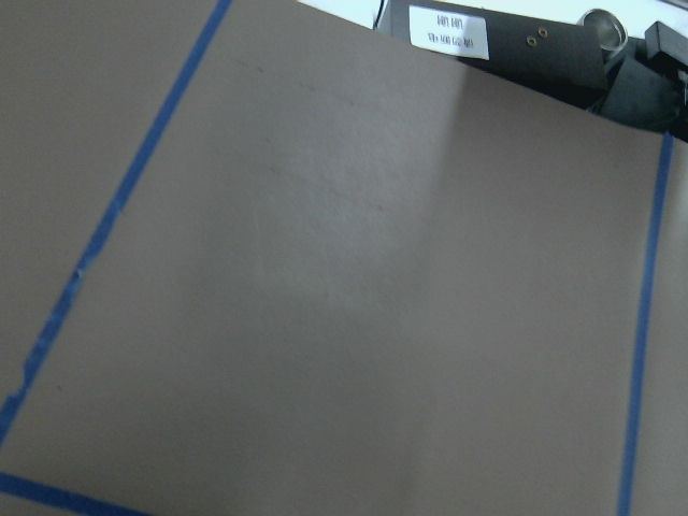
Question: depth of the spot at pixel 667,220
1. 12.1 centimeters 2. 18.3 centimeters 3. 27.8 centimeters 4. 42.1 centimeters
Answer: 4.

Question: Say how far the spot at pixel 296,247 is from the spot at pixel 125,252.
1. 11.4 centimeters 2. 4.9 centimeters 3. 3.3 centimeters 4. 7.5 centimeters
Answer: 1.

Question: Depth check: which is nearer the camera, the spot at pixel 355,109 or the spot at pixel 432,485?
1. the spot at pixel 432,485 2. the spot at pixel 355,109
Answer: 1.

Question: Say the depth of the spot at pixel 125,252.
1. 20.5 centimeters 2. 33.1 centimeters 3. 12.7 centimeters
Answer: 2.

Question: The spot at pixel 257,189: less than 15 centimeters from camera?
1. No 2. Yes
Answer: 1.

